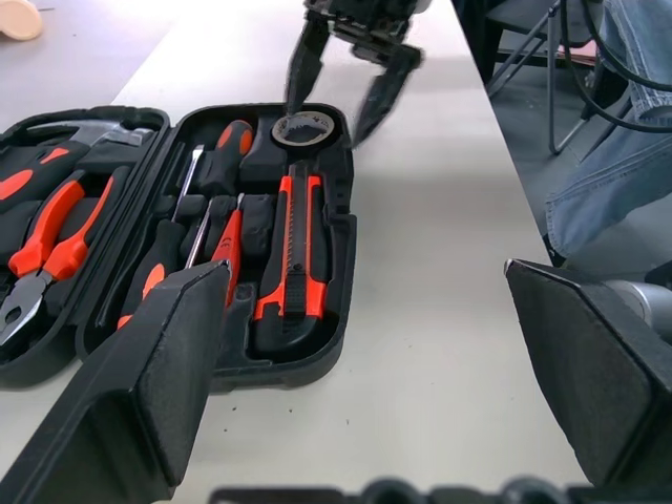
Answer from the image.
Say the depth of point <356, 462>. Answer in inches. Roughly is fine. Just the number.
7
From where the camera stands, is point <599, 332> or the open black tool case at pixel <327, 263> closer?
point <599, 332>
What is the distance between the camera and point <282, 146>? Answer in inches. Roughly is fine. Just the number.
13
